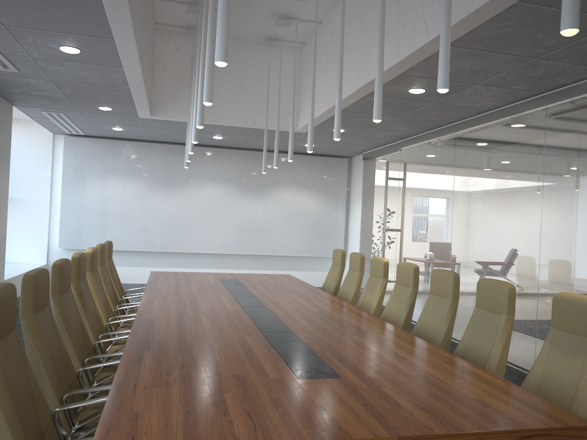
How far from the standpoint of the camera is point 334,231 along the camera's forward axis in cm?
1267

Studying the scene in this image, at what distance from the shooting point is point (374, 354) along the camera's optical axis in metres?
3.58

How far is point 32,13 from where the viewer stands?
14.5ft

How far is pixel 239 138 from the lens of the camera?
10.7m

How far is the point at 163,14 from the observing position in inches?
318

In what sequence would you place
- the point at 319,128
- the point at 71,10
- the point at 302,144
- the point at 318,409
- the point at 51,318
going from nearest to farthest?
the point at 318,409 → the point at 51,318 → the point at 71,10 → the point at 319,128 → the point at 302,144

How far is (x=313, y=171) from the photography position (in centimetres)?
1253

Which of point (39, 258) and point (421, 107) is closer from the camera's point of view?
point (421, 107)

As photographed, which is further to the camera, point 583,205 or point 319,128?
point 319,128

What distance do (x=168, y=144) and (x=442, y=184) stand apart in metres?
6.51

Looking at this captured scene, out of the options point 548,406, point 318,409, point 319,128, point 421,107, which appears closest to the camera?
point 318,409

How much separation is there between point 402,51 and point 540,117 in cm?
228

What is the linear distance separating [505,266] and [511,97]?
219cm

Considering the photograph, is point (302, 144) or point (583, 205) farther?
point (302, 144)

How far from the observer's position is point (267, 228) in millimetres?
12264

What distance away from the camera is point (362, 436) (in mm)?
2179

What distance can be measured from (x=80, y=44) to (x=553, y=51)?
462cm

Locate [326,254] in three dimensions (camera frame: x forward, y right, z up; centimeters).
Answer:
(1262, 82, -86)

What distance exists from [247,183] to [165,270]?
9.25ft

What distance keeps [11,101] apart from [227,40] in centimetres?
681

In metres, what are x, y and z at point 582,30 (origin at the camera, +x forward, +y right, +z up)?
(4.22, 2.39, 1.57)

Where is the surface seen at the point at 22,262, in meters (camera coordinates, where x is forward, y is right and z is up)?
(11.15, -5.94, -0.94)

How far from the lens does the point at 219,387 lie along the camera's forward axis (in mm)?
2718
